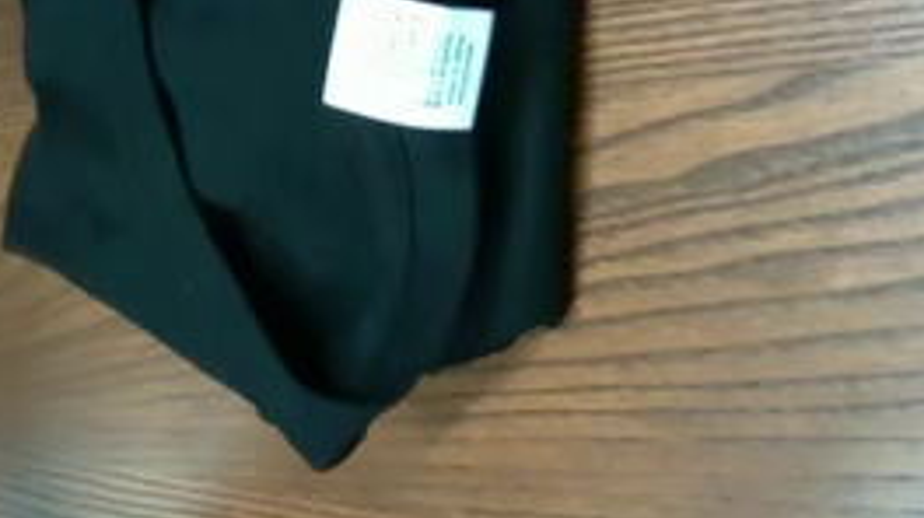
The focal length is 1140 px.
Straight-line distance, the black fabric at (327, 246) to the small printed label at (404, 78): 8.1 cm.
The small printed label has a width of 3.3 cm.
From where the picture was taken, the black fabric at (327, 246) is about 31.5 cm away.
